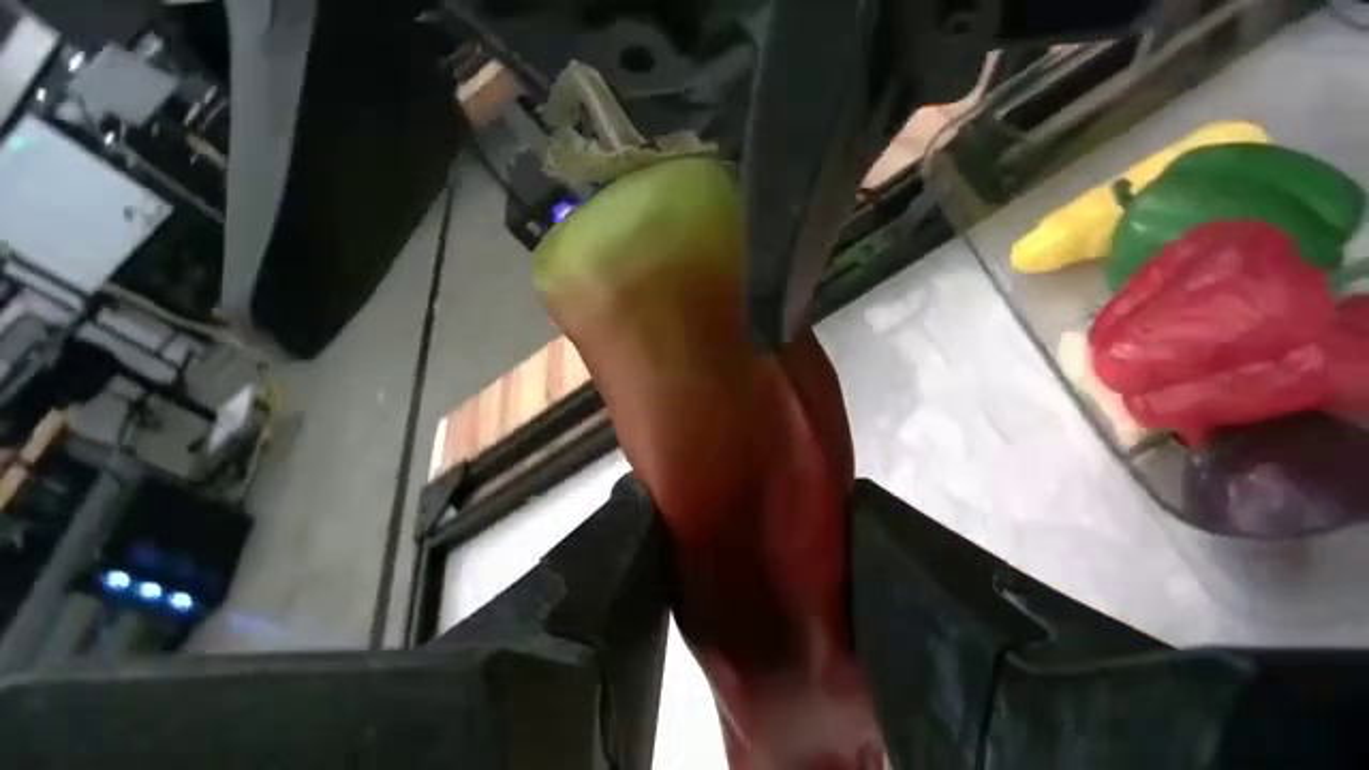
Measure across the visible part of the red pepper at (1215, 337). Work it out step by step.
True span ~ 7.1 cm
Edge pixels: (1185, 235), (1240, 421)
Span in the image = sqrt((1240 - 1185)**2 + (421 - 235)**2) = 194 px
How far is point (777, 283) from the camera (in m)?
0.083
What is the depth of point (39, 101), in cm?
338.8
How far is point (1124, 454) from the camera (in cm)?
31.4
